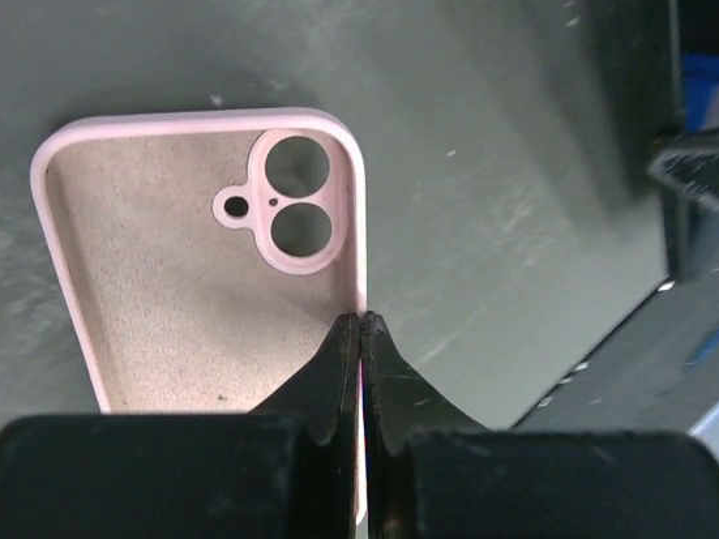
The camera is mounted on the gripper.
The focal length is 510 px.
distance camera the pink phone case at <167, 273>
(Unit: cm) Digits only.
13.8
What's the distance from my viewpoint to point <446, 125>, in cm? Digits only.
15.4
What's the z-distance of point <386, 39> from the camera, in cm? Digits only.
13.6
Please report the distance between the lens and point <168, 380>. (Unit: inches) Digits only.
6.0
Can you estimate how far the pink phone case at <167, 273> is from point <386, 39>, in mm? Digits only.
86
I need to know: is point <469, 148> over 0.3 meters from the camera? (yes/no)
No
